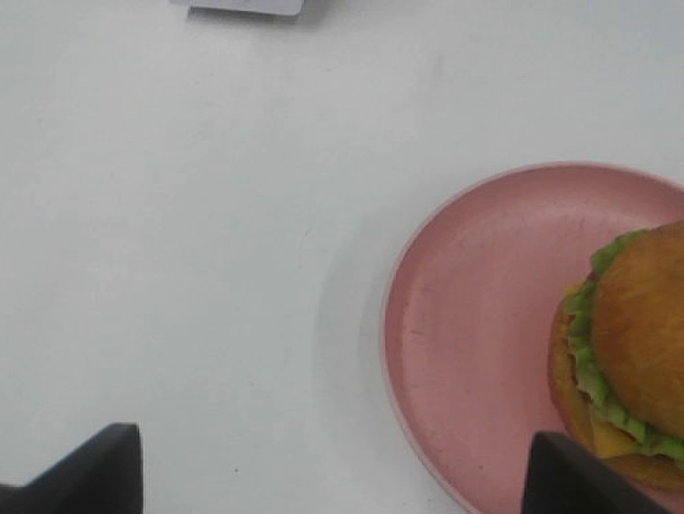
Query: How much does the wrist need to advance for the fingertips to be even with the pink plate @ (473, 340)? [centimetres]
Result: 19.7 centimetres
Query: Looking at the gripper, is the burger off to its left or its right?
Result: right
Query: Quick check: fingertips to the burger, along the approach axis, how far? [centimetres]
Result: 10.5 centimetres
Query: To grab the pink plate, do I steer left or right?
Result: right
